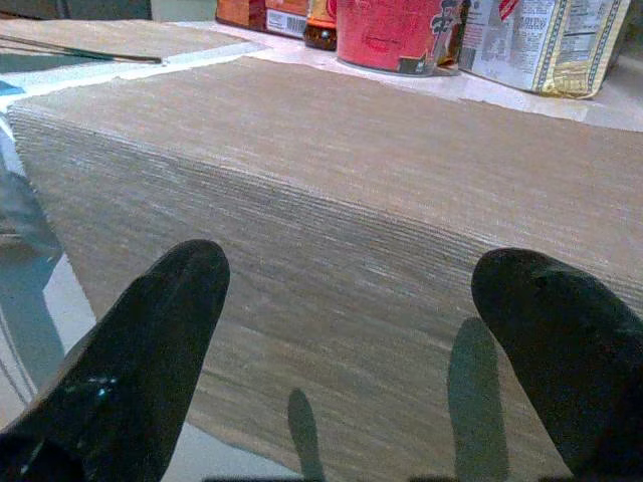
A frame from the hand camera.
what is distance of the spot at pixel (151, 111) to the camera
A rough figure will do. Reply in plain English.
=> Measured from the camera, the spot at pixel (151, 111) is 18 cm away.
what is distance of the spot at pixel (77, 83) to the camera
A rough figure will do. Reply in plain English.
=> Measured from the camera, the spot at pixel (77, 83) is 21 cm away.
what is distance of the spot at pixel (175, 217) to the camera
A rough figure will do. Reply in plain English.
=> Measured from the camera, the spot at pixel (175, 217) is 16 cm away.
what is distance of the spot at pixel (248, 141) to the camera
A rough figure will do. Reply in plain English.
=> Measured from the camera, the spot at pixel (248, 141) is 17 cm away.
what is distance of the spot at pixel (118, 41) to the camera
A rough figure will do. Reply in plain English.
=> Measured from the camera, the spot at pixel (118, 41) is 33 cm away.
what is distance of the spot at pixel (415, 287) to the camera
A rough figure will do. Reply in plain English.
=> Measured from the camera, the spot at pixel (415, 287) is 13 cm away.
